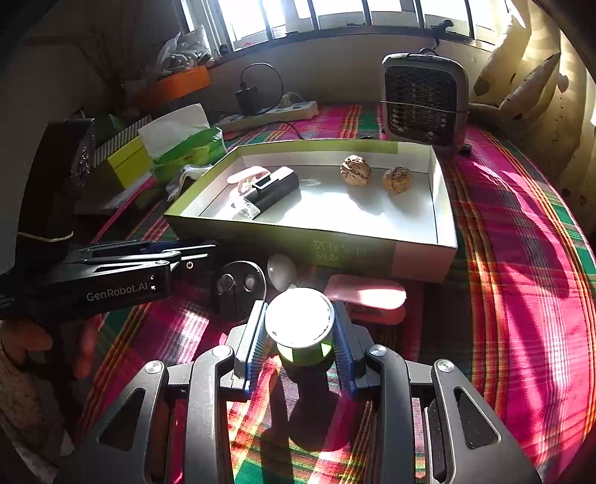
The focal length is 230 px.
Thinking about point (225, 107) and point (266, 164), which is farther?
point (225, 107)

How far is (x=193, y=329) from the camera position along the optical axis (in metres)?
0.149

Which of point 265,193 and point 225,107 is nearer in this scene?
point 265,193

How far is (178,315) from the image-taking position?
0.525ft

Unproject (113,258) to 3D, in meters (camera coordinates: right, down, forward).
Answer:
(-0.106, 0.005, 0.103)

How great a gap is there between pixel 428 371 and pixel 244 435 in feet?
0.332

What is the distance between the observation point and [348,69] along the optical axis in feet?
1.453

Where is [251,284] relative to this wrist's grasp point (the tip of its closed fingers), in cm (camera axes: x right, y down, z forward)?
(-2.8, -1.5, 1.0)

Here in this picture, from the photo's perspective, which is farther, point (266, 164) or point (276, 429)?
point (266, 164)

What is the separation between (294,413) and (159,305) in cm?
14.4

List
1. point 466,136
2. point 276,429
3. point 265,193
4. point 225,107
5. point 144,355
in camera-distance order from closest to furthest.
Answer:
point 276,429
point 144,355
point 265,193
point 466,136
point 225,107

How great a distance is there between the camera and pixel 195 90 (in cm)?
51.2

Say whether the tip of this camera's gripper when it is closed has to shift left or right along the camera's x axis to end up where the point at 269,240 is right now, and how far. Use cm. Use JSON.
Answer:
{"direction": "left", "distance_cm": 1.9}

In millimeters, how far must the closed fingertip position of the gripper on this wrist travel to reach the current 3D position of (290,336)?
29

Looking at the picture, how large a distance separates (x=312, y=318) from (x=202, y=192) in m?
0.199

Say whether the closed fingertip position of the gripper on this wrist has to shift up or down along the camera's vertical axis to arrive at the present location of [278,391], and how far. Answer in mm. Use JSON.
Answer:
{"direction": "down", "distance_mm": 43}

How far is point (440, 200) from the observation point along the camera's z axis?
0.155 metres

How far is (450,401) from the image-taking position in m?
0.044

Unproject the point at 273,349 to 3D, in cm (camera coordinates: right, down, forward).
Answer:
(-1.3, 6.0, 12.9)

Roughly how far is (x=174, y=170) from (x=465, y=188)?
0.407m

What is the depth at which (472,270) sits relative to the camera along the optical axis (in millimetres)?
130

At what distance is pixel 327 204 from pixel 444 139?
0.581 ft

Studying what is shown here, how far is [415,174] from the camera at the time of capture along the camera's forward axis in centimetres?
21.3

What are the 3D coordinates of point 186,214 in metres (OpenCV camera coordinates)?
(-0.114, -0.037, 0.220)

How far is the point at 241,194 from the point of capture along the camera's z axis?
0.213m

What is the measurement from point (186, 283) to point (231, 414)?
116 mm

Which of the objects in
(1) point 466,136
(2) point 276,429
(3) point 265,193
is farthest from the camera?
(1) point 466,136
